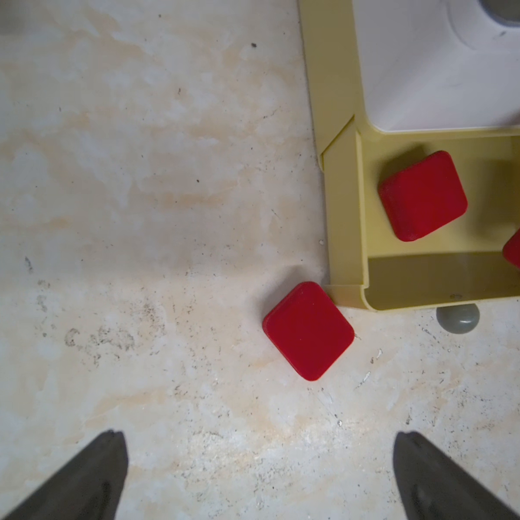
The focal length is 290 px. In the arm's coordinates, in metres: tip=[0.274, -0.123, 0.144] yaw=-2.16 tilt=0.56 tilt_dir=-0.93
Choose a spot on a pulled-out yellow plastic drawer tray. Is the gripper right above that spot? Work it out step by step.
Pulled-out yellow plastic drawer tray: pixel (343, 215)
Spot straight below the gripper: (216, 354)
Offset right in the image ≈ 0.088 m
Offset up in the image ≈ 0.096 m
Image right, in the arm's axes = (cos(yaw), sin(yaw)) = (cos(-2.16), sin(-2.16)) = (-0.556, -0.831)
Image up, in the arm's axes = (-sin(yaw), cos(yaw)) = (0.831, -0.556)
Move = offset right × image right + offset up × image up = 0.088 × (-0.556, -0.831) + 0.096 × (0.831, -0.556) = (0.031, -0.127) m
Goal = tip + move = (0.274, -0.123) + (0.031, -0.127) = (0.305, -0.250) m
Distance to move = √(0.031² + (-0.127)²) = 0.131 m
Lined up (within 0.02 m)? 0.131 ≥ 0.02, so no
